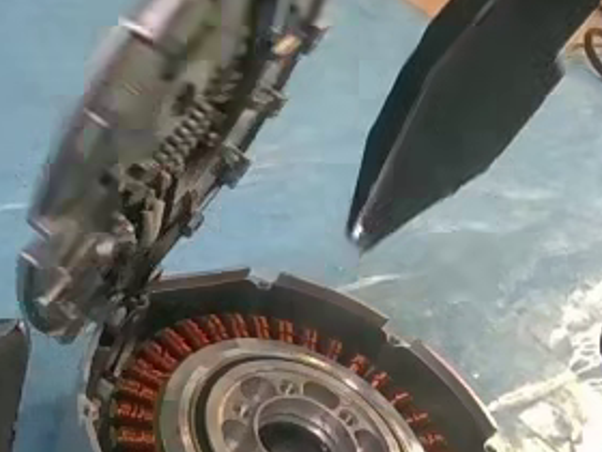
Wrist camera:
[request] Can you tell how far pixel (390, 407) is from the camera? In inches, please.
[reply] 7 inches.
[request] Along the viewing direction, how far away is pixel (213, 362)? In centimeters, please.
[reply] 17 centimeters.
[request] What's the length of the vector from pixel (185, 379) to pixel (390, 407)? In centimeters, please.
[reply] 5 centimeters.
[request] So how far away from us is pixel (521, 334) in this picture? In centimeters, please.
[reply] 30 centimeters.
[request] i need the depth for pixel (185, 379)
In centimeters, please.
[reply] 17 centimeters.
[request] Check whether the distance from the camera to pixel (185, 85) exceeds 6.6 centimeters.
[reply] Yes.
